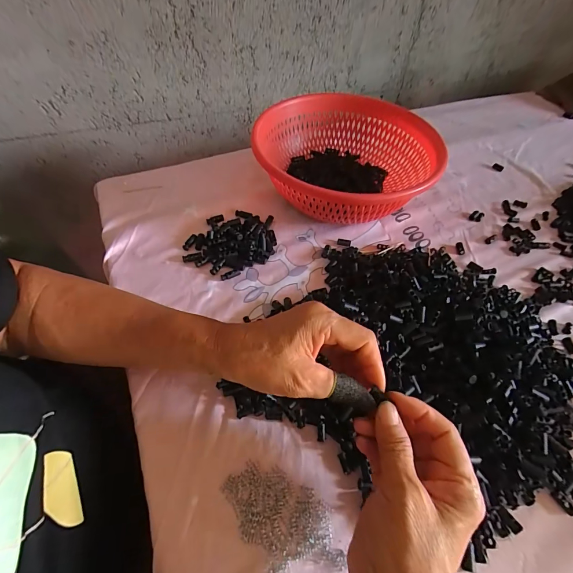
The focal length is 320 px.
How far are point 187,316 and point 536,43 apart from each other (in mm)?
1279

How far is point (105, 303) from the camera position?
28.5 cm

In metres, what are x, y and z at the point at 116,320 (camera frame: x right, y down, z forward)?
(-0.144, 0.029, 0.274)

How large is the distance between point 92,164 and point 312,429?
744 mm

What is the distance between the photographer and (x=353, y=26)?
2.338ft

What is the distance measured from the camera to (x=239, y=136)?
81.8 cm

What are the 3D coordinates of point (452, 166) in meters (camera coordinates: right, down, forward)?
(0.287, -0.208, 0.559)

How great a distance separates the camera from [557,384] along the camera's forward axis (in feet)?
1.027

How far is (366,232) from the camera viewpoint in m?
0.462

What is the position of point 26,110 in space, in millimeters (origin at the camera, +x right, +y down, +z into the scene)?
(-487, -331, 606)

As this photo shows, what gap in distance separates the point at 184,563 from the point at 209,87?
791mm

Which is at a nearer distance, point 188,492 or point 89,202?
point 188,492

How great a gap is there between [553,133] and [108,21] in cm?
86.4

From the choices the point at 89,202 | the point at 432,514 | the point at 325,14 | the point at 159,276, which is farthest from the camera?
the point at 89,202

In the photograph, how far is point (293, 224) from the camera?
1.533 ft

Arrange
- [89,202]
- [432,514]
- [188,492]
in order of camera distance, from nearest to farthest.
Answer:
[432,514], [188,492], [89,202]

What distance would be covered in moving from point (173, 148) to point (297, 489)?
30.03 inches

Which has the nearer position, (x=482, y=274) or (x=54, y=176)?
(x=482, y=274)

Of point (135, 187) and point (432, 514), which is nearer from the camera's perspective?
point (432, 514)

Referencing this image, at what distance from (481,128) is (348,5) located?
0.378 meters

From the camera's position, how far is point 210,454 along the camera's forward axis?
0.946 ft

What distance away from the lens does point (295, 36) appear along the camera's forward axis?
682 mm

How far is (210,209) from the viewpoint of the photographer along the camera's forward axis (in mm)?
469
